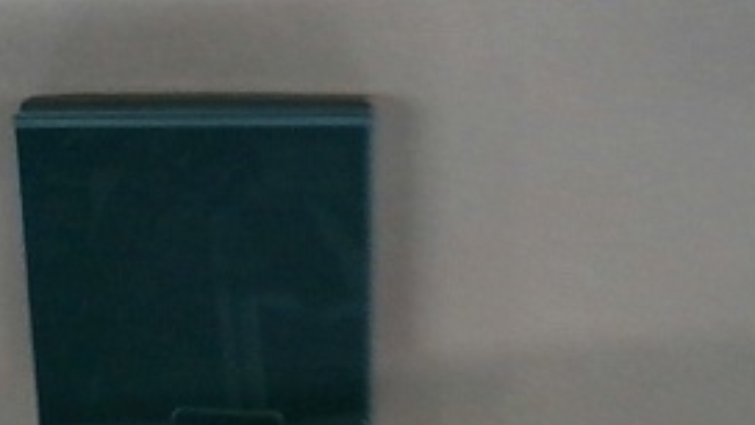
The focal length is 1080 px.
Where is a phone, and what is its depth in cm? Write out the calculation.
Pixel: (201, 287)
Edge pixels: (29, 291), (373, 291)
Apparent span = 373 - 29 = 344 px
True span ≈ 6.7 cm
Depth = focal length × true span / apparent span = 1080 × 6.7 / 344 = 21.0 cm
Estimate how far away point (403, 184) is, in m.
0.219
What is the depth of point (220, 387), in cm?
21.5
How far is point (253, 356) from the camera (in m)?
0.212
